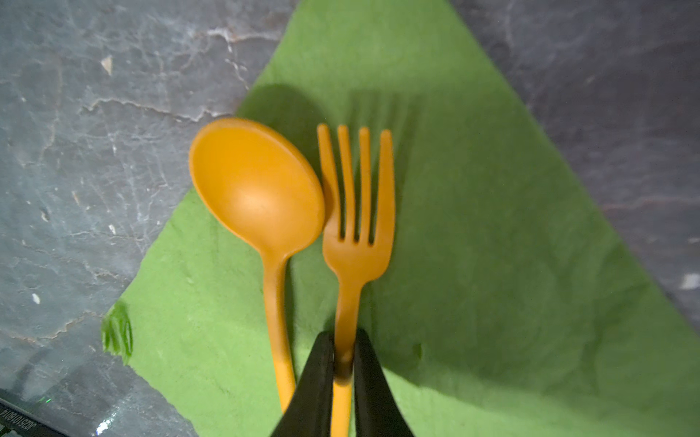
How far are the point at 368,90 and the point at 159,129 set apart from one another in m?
0.078

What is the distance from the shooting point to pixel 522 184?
0.207 ft

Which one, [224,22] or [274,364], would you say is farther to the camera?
[274,364]

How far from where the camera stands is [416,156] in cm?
6.7

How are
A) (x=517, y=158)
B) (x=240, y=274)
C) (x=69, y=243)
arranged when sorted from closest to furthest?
(x=517, y=158)
(x=240, y=274)
(x=69, y=243)

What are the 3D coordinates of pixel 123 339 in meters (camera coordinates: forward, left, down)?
(0.127, 0.114, 0.063)

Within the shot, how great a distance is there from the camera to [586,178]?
0.061 meters

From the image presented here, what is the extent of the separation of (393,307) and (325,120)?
0.200 feet

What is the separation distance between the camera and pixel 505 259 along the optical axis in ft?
0.227

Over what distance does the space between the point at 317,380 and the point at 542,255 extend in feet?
0.230

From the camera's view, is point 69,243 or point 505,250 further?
point 69,243

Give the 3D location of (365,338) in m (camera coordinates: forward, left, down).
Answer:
(0.087, -0.008, 0.043)

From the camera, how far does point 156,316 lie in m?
0.119

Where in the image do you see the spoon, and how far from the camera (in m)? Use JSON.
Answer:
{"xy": [257, 189], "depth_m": 0.074}

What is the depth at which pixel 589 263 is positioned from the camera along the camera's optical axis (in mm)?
64

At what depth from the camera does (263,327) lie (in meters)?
0.103

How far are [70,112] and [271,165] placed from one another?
0.098 m

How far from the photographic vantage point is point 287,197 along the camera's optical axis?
7.3 cm
